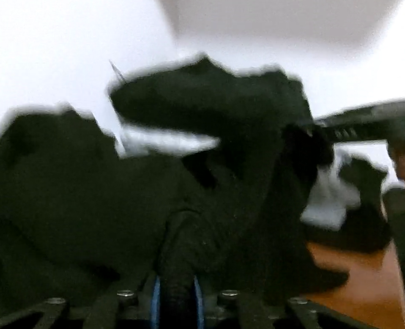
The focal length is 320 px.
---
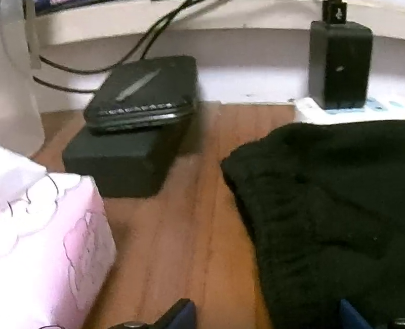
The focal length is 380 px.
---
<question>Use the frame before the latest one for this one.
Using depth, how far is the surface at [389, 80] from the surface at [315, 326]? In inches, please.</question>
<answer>24.8</answer>
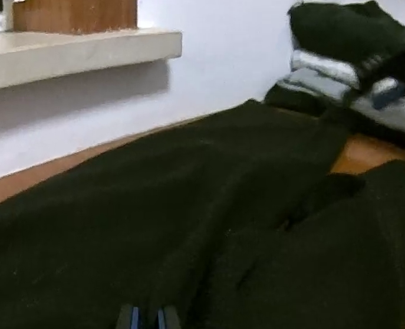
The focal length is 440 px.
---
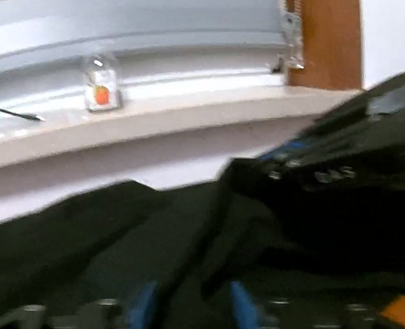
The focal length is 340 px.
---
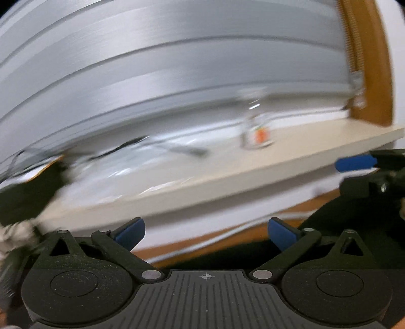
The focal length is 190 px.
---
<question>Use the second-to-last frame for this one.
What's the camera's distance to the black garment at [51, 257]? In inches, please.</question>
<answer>9.0</answer>
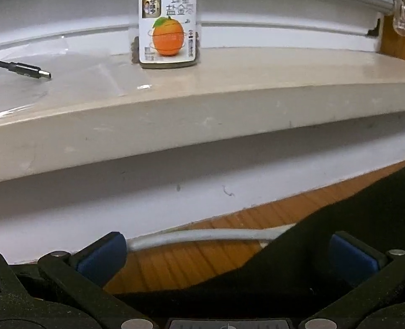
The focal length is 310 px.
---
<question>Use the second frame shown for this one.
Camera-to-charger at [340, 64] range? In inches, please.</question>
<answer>10.4</answer>
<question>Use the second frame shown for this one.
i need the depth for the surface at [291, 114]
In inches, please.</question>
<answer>13.7</answer>
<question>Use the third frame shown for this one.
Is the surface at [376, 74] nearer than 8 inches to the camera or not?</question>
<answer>No.</answer>
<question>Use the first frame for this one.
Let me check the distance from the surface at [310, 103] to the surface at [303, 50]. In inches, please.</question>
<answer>4.4</answer>
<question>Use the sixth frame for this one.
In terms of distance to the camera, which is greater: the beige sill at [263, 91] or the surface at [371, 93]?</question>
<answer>surface at [371, 93]</answer>
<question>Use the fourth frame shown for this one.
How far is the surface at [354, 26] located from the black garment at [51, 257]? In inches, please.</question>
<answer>20.4</answer>
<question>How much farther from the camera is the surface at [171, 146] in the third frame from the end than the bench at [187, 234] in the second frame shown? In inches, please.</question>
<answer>8.5</answer>
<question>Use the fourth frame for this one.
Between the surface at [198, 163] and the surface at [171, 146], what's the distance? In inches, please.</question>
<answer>1.7</answer>
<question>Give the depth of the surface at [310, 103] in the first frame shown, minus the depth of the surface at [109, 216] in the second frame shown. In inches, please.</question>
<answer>15.4</answer>
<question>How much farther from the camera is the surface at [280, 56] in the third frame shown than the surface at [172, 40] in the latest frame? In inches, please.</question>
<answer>19.7</answer>
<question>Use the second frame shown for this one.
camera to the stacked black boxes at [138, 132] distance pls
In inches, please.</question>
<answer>9.8</answer>
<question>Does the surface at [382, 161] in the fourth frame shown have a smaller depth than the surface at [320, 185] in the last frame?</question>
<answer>Yes.</answer>
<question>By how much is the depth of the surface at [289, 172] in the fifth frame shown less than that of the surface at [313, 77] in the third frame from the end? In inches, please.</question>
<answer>11.5</answer>
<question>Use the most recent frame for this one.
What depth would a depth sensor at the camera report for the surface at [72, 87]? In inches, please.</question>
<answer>5.9</answer>
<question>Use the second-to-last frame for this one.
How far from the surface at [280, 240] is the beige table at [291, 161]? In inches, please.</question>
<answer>5.5</answer>
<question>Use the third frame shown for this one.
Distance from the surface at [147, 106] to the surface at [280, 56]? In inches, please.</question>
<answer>11.6</answer>
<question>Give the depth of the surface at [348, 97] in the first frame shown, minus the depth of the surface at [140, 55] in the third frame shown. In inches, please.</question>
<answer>7.7</answer>
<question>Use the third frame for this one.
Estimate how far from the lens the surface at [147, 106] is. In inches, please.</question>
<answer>18.7</answer>
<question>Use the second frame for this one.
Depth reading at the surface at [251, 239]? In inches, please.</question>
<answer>8.1</answer>
